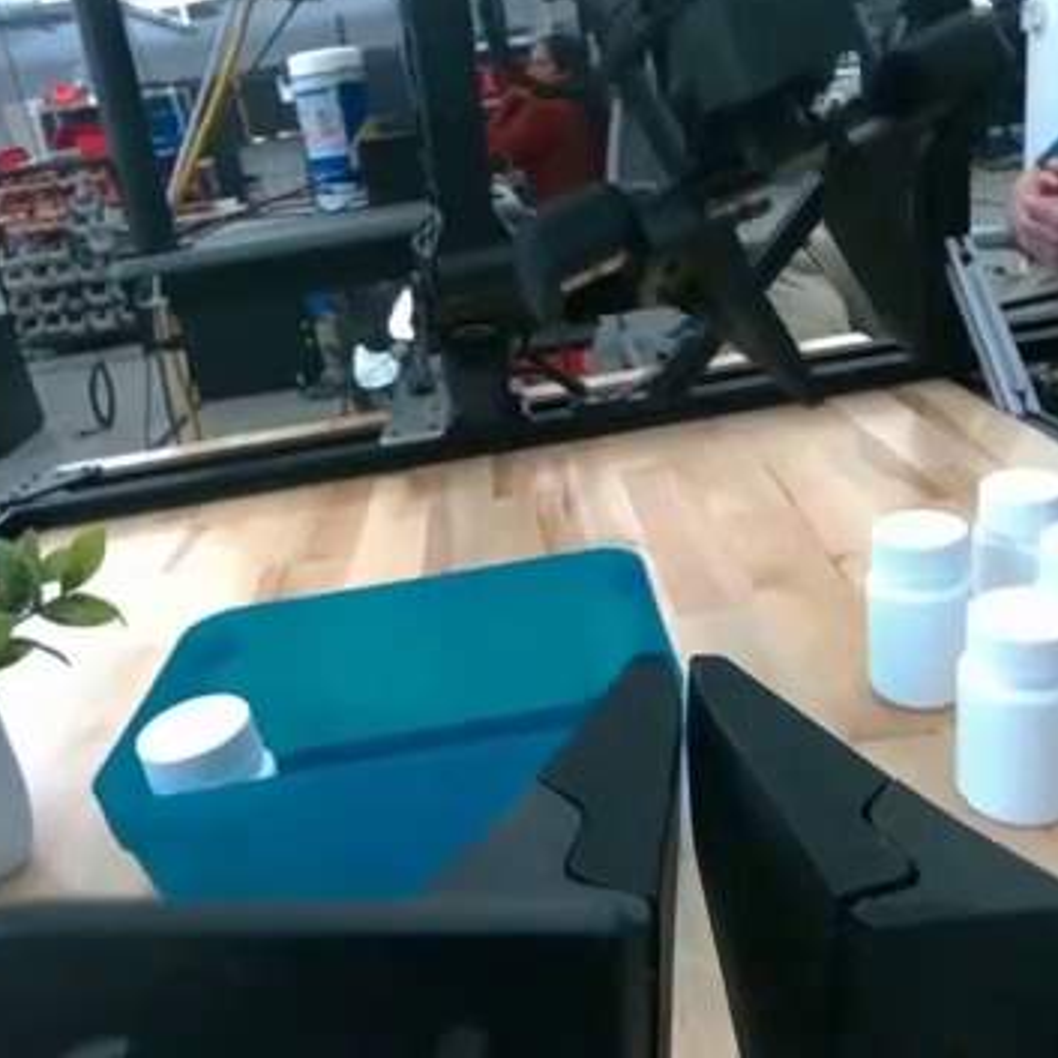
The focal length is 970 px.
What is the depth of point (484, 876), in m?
0.06
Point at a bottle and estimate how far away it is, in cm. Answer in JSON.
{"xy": [1020, 666], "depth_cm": 30.3}
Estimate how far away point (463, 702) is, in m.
0.43
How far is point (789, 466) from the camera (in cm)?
67.4
